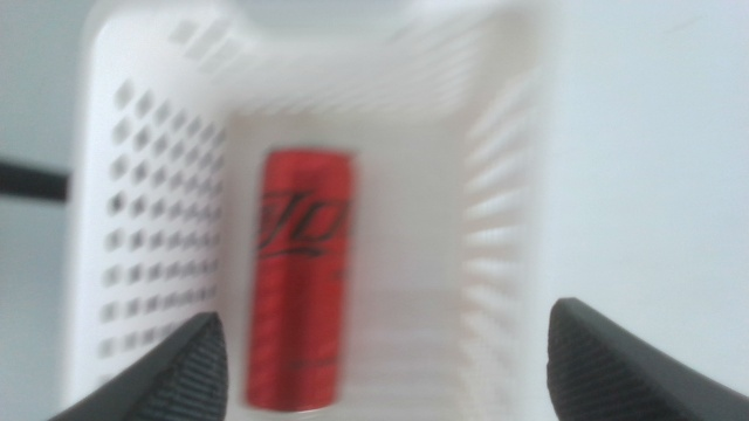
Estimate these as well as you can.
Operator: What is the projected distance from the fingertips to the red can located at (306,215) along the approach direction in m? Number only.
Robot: 0.157
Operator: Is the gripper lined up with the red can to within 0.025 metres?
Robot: nope
